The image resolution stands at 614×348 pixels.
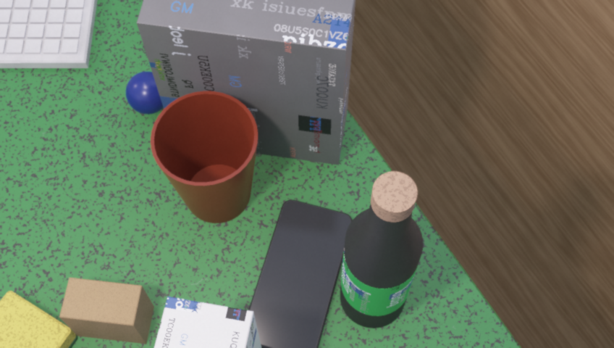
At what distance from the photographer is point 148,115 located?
85.0 centimetres

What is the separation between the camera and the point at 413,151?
5.493 ft

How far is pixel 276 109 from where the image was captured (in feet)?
2.44

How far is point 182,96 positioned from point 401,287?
24.9 cm

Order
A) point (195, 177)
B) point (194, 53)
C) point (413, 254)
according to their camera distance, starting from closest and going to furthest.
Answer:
point (413, 254) < point (194, 53) < point (195, 177)

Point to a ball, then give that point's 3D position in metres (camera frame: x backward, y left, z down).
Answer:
(143, 93), at (-0.816, 0.159, -0.078)

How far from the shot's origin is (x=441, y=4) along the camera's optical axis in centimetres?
126.3

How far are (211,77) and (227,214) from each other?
136 mm

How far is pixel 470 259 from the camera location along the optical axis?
5.527ft

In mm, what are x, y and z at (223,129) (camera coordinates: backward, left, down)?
(-769, 77, -41)

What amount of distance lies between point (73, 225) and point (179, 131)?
146 mm

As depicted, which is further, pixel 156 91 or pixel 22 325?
pixel 156 91

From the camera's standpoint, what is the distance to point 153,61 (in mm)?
705

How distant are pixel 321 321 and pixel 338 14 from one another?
273 millimetres

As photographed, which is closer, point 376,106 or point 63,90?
point 63,90

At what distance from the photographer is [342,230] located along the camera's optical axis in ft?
2.58

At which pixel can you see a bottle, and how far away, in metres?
[381, 254], 0.609 metres

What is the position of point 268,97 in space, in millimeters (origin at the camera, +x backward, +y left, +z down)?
(-727, 34, -66)

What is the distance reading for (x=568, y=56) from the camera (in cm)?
103.4
